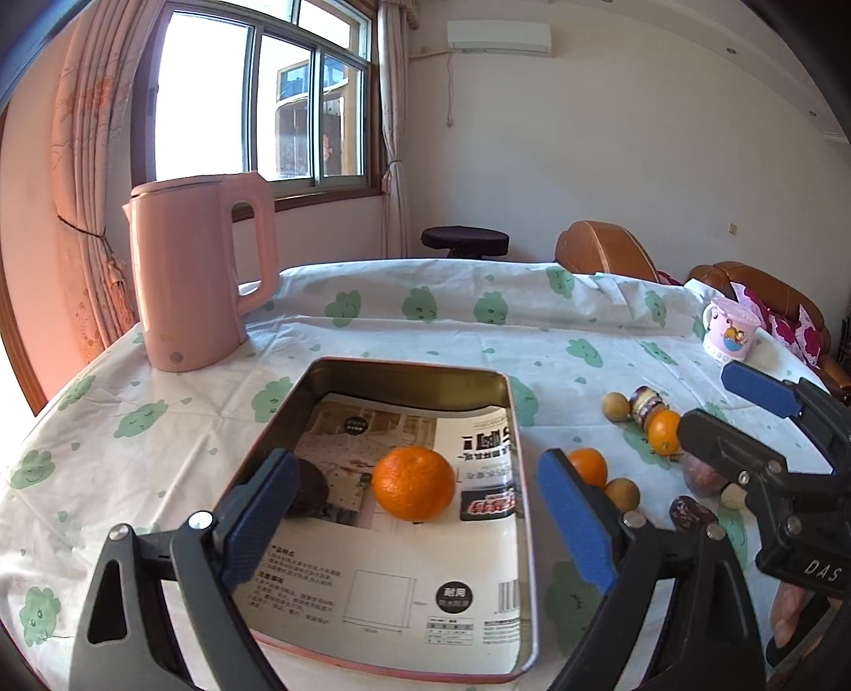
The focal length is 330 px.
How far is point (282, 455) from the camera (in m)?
0.103
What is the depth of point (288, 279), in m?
0.419
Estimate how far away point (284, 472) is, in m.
0.100
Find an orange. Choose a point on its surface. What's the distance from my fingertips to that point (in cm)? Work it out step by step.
Where the fingertips would meet: at (415, 448), depth ≈ 13.1 cm
Orange: at (412, 481), depth ≈ 16.5 cm
Forward = object depth - fingertip depth = 16.5 - 13.1 = 3.4 cm
Right of the fingertips ≈ -0.2 cm
Down from the fingertips ≈ 2.8 cm
Distance = √(forward² + right² + down²) = √(3.4² + (-0.2)² + 2.8²) = 4.4 cm
